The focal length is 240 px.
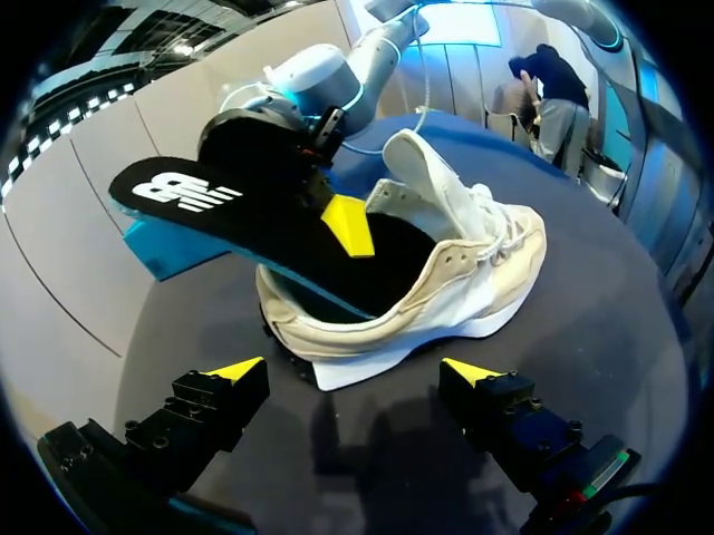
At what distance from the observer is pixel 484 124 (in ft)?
5.010

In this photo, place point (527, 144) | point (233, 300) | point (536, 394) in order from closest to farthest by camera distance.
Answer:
point (536, 394), point (233, 300), point (527, 144)

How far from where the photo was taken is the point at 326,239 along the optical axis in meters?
0.135

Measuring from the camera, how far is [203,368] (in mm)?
231

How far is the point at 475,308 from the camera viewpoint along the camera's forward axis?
0.161 meters

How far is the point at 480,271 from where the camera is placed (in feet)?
0.503

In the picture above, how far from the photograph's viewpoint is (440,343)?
7.76 inches

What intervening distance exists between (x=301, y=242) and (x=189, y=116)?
2.651m

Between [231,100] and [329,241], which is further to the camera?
[231,100]

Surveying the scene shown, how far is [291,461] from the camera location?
5.87 inches

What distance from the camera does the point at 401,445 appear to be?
5.74 inches

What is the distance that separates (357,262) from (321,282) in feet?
0.097

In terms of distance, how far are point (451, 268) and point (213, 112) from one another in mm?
2753

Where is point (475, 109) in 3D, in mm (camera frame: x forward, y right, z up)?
(1501, 1063, 1435)

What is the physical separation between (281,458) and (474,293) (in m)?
0.213

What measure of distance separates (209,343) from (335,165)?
469 mm

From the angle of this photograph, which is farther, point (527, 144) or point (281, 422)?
point (527, 144)

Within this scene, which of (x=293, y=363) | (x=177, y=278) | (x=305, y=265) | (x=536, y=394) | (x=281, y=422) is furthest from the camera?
(x=177, y=278)

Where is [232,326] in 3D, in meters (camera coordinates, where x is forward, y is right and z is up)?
(0.267, -0.155, -0.067)

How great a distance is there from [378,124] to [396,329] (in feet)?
2.800

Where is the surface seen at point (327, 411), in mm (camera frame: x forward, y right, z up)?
(178, -24, -120)

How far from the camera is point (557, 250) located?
223 mm

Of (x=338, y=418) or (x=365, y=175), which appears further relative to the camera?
(x=365, y=175)
